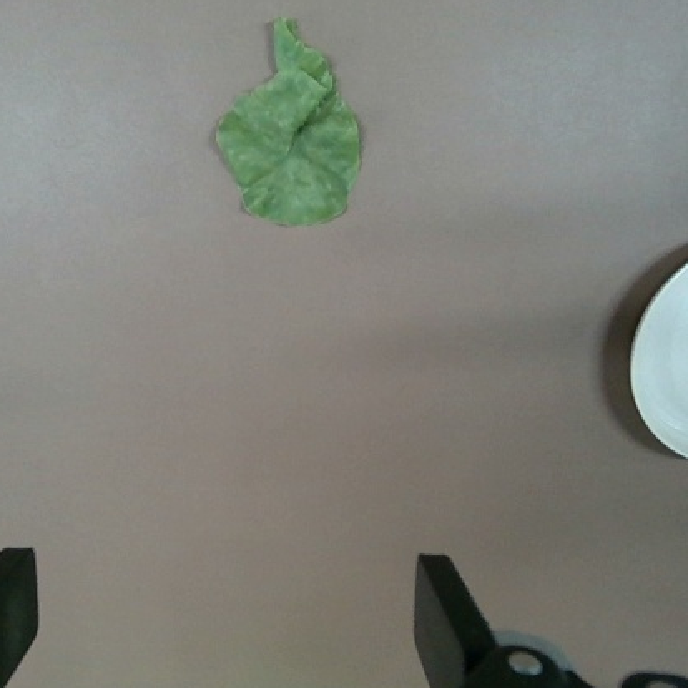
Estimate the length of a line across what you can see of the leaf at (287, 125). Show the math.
Physical span ≈ 10.0 cm
Opposite edges: (223, 153), (344, 102)
Span in the image = √((344 − 223)² + (153 − 102)²) = 131 px
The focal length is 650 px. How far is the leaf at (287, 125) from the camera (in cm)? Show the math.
Depth = focal length × physical span / span in the image = 650 × 10.0 / 131 = 49.6 cm
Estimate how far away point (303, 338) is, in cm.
54.0
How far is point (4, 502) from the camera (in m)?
0.579
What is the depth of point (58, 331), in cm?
53.8
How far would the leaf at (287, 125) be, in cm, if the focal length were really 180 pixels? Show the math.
Depth = focal length × physical span / span in the image = 180 × 10.0 / 131 = 13.7 cm
